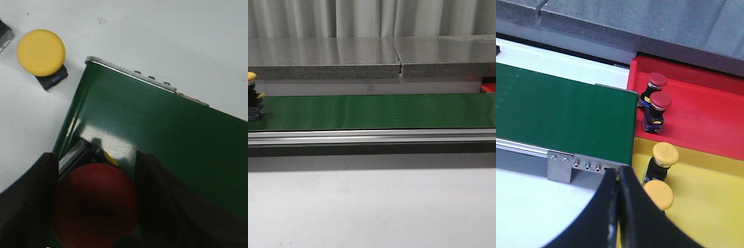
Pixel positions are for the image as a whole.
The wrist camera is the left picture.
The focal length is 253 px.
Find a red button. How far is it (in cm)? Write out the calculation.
Pixel: (96, 206)
Edges: (53, 205), (137, 205)
Apparent span = 137 - 53 = 84 px
True span ≈ 3.6 cm
Depth = focal length · true span / apparent span = 253 · 3.6 / 84 = 10.8 cm
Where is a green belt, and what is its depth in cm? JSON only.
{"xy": [180, 144], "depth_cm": 21.4}
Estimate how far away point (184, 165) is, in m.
0.21
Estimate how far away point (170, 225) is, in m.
0.08
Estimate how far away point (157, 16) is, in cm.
29.4
